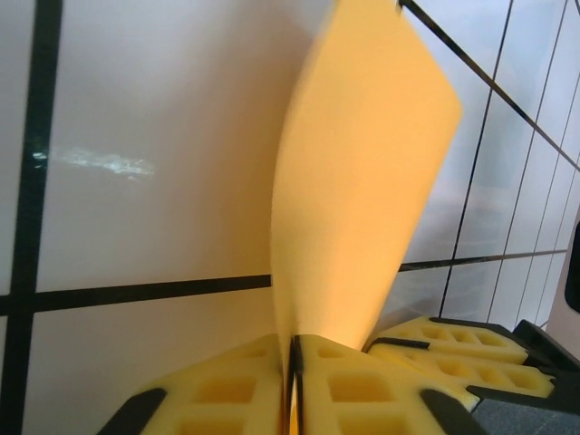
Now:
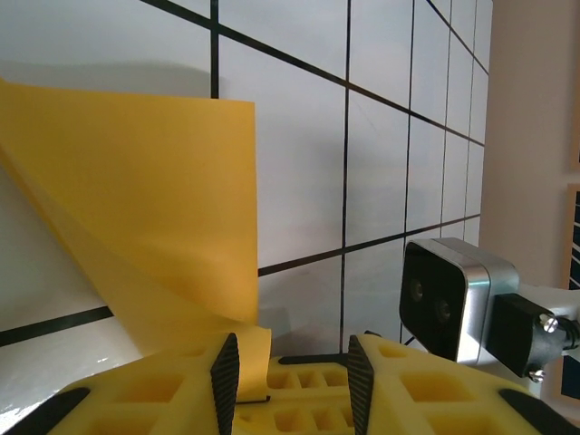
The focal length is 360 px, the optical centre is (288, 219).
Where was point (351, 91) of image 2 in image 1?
[494, 95]
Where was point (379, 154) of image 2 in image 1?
[501, 169]
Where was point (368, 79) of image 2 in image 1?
[510, 84]
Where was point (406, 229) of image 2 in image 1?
[505, 253]
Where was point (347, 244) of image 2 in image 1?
[455, 260]
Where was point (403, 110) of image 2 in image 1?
[530, 125]
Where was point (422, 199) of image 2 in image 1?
[524, 226]
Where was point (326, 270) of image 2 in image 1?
[433, 284]
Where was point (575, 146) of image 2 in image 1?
out of view
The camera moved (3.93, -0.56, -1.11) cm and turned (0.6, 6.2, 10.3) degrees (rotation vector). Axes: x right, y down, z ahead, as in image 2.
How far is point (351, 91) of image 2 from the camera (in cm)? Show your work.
Match in image 1: (494, 95)
Lens distortion: small
With the camera's turn undone = (494, 95) rotated by (-0.6, -6.2, -10.3) degrees = (421, 76)
Disparity in x = 421 - 351 = 70 px
Pixels from centre = 421 - 288 = 133 px
Depth = (focal length × move right - pixels from centre × move ahead) / disparity = (360 × 3.93 - 133 × (-1.11)) / 70 = (1414.8 - (-147.63)) / 70 = 1562.43 / 70 = 22.3 cm
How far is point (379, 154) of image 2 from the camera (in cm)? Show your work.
Match in image 1: (501, 169)
Lens distortion: small
With the camera's turn undone = (501, 169) rotated by (-0.6, -6.2, -10.3) degrees = (440, 144)
Disparity in x = 440 - 379 = 61 px
Pixels from centre = 440 - 288 = 152 px
Depth = (focal length × move right - pixels from centre × move ahead) / disparity = (360 × 3.93 - 152 × (-1.11)) / 61 = (1414.8 - (-168.72)) / 61 = 1583.52 / 61 = 26.0 cm
